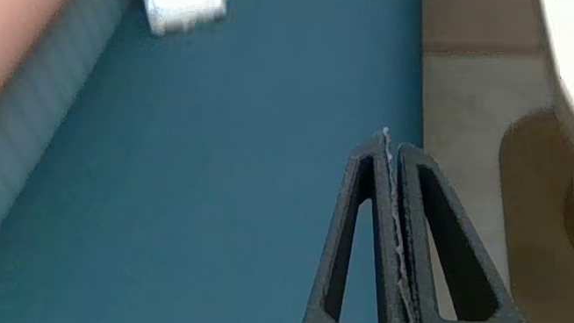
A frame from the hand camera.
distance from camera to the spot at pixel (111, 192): 70 cm
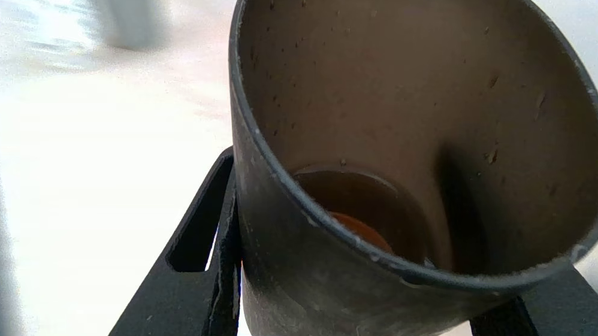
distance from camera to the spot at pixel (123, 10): 46 cm
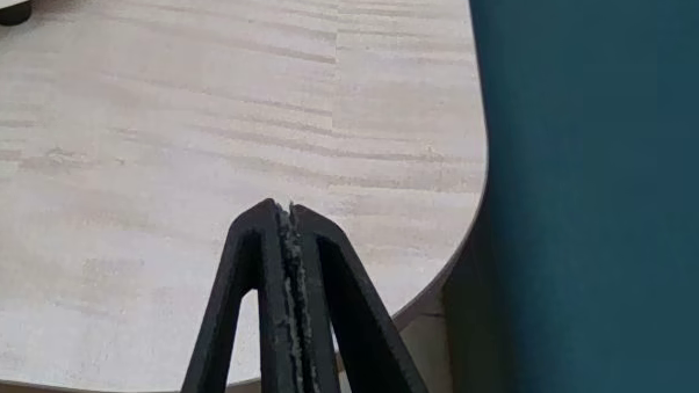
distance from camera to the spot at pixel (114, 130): 32 cm
